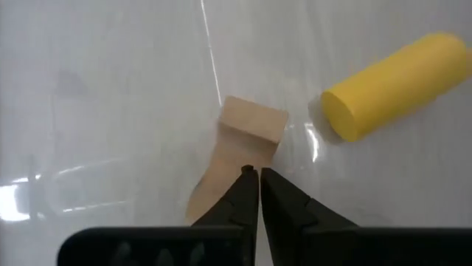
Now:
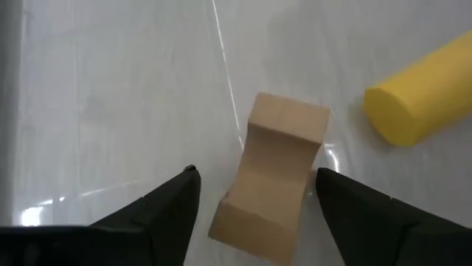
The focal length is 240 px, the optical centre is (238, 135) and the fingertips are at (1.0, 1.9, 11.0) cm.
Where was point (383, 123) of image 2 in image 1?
[335, 120]
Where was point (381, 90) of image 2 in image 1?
[332, 94]
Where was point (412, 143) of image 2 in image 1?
[355, 138]
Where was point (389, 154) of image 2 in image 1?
[341, 145]
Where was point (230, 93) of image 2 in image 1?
[214, 76]
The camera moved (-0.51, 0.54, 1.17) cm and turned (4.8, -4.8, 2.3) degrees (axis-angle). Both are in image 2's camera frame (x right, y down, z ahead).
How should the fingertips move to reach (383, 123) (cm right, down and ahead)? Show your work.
In image 1: (335, 120)
Lens distortion: small
With the camera's turn undone = (335, 120) rotated by (-4.8, 4.8, -2.3) degrees = (359, 136)
Shift in x = 359 − 383 = -24 px
Pixels from centre = 359 − 238 = 121 px
Depth = (focal length × move right − pixels from centre × move ahead) / shift = (240 × (-0.51) − 121 × 1.17) / (-24) = (-122.4 − 141.57) / (-24) = -263.97 / (-24) = 11.0 cm
Right of the camera ≈ 6.8 cm
Down from the camera ≈ -0.5 cm
From the fingertips = (right, down, depth) − fingertips = (6.8, -0.5, 11.0) − (1.0, 1.9, 11.0) = (5.8, -2.4, 0.0) cm
Between the fingers? no
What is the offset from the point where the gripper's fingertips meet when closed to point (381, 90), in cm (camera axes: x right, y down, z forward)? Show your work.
In image 1: (332, 94)
Lens distortion: small
With the camera's turn undone = (332, 94) rotated by (-4.8, 4.8, -2.3) degrees = (353, 109)
Shift in x = 353 − 381 = -28 px
Pixels from centre = 353 − 238 = 115 px
Depth = (focal length × move right − pixels from centre × move ahead) / shift = (240 × (-0.51) − 115 × 1.17) / (-28) = (-122.4 − 134.55) / (-28) = -256.95 / (-28) = 9.2 cm
Right of the camera = (x − centre x) × depth / focal length = (381 − 238) × 9.2 / 240 = 5.5 cm
Down from the camera = (y − centre y) × depth / focal length = (90 − 135) × 9.2 / 240 = -1.7 cm
From the fingertips = (right, down, depth) − fingertips = (5.5, -1.7, 9.2) − (1.0, 1.9, 11.0) = (4.5, -3.6, -1.8) cm
Between the fingers? no
